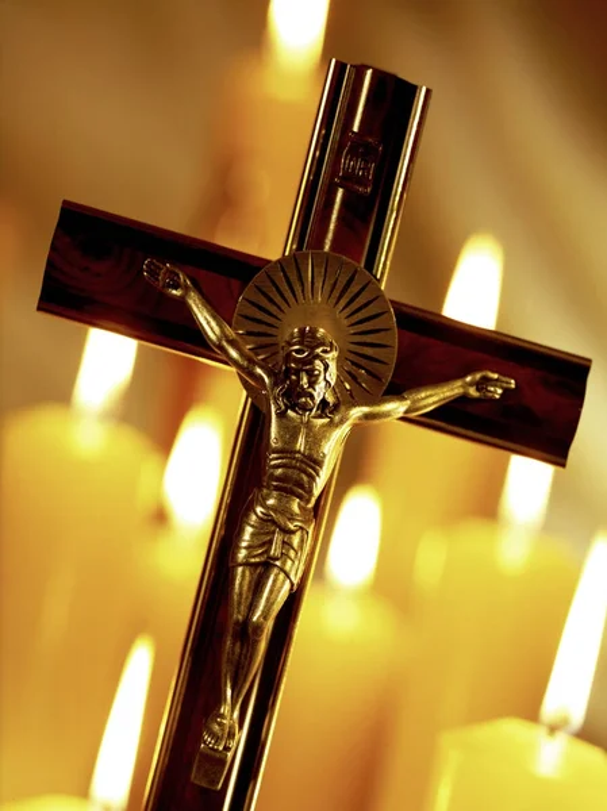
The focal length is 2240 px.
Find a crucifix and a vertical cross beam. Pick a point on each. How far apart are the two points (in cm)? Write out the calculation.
Crucifix: pixel (299, 402), depth ≈ 56.2 cm
Vertical cross beam: pixel (346, 229), depth ≈ 58.7 cm
Difference across the image ≈ 4.7 cm
Depth difference = 58.7 − 56.2 = 2.5 cm
Total distance = √(difference across the image² + depth difference²) = √(4.7² + 2.5²) = 5.3 cm
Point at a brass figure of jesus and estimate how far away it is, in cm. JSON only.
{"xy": [298, 426], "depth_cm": 56.5}
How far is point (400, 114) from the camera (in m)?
0.590
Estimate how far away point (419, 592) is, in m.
0.655
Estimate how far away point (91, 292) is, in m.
0.585
